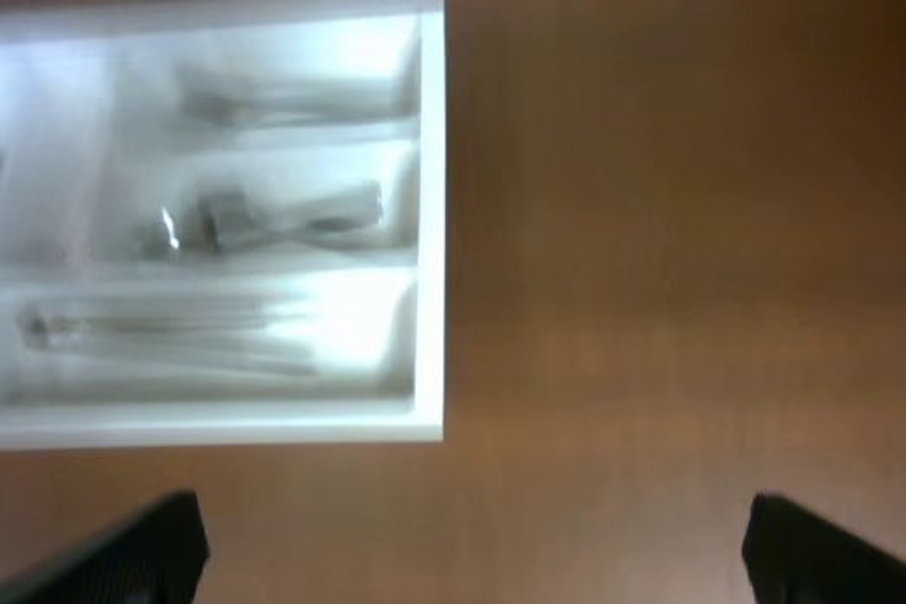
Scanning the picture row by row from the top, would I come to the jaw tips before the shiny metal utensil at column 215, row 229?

no

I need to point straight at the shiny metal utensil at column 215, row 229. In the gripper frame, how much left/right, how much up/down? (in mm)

215 millimeters left / 63 millimeters down

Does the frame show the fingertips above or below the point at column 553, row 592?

above

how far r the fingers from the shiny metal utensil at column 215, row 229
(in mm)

about 448 millimeters

